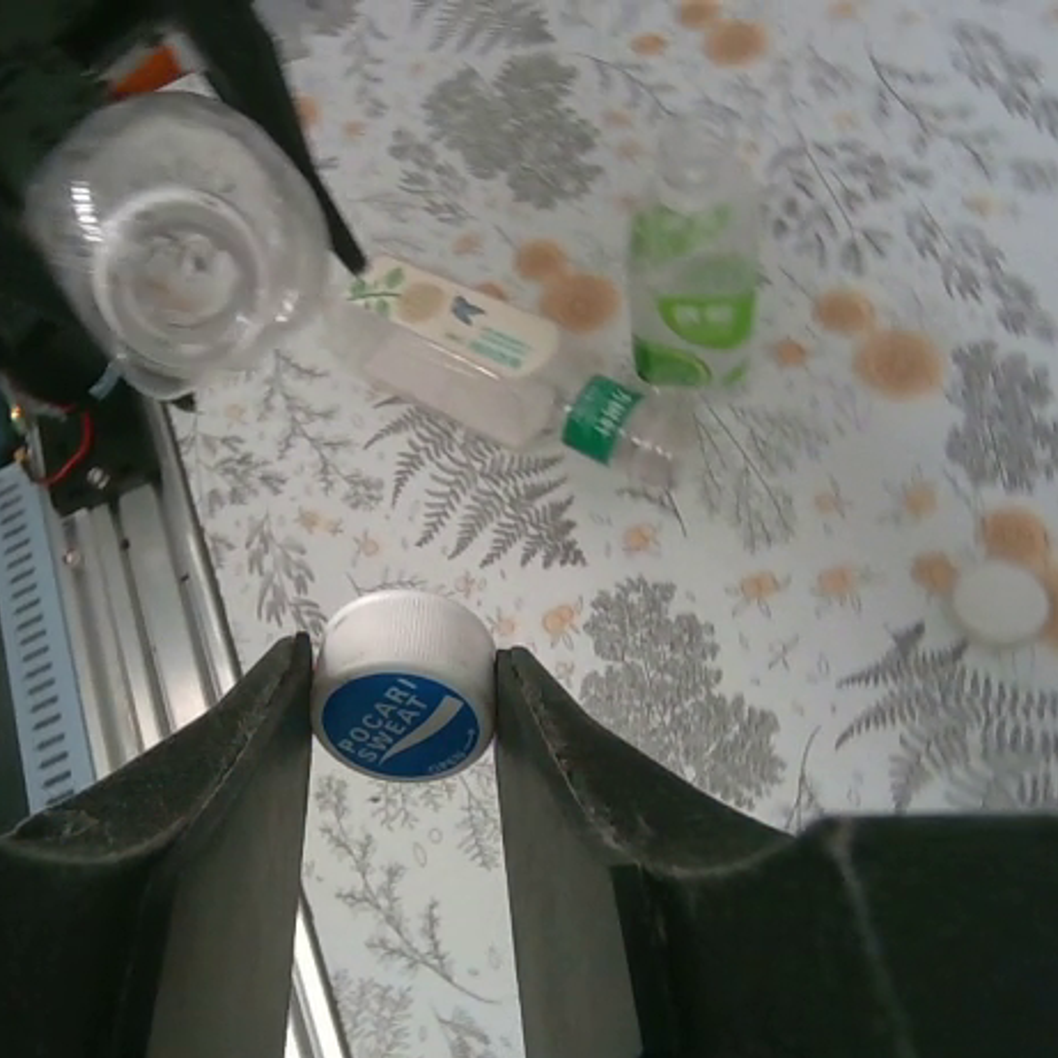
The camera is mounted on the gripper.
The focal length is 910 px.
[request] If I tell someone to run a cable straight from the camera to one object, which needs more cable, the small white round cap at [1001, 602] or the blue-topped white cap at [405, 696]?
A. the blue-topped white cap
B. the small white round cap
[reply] B
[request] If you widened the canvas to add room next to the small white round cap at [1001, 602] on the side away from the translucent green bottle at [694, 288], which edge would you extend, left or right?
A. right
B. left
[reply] A
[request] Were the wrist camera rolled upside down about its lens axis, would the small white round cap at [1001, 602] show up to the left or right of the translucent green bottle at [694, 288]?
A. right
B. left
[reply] B
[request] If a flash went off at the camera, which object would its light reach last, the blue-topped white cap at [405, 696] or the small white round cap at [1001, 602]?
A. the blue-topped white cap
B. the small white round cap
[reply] B
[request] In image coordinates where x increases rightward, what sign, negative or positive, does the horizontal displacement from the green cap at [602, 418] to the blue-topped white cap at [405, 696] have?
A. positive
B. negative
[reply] B
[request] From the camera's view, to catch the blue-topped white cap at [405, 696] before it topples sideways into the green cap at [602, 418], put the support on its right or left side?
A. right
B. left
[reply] A
